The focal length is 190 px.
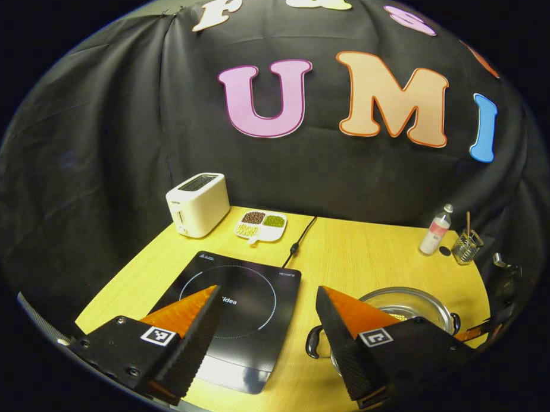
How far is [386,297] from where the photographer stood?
0.937ft

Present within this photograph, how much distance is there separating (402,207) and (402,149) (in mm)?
228

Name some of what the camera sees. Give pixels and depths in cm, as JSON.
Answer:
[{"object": "pot", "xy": [407, 306], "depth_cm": 26.6}, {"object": "table", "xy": [366, 253], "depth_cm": 48.2}, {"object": "induction cooktop", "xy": [247, 301], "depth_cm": 31.1}]

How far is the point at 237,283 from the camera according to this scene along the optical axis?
350 millimetres

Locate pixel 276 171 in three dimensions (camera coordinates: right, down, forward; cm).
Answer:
(0.5, -12.9, 61.6)

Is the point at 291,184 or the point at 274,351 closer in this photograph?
the point at 274,351

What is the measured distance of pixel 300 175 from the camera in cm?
59.8

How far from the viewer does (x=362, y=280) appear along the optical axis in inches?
15.61

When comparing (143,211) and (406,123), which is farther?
(143,211)

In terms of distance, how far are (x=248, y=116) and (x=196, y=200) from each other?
13.33 inches

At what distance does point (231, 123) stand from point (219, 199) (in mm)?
295

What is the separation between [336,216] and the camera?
2.100 feet

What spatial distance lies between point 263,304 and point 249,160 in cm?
50.1

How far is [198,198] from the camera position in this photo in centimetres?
50.2

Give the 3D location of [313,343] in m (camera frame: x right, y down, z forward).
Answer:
(0.062, 0.243, 0.218)

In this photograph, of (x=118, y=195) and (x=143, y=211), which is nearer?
(x=118, y=195)

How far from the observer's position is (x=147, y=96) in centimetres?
51.3

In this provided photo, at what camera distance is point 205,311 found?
0.331 ft
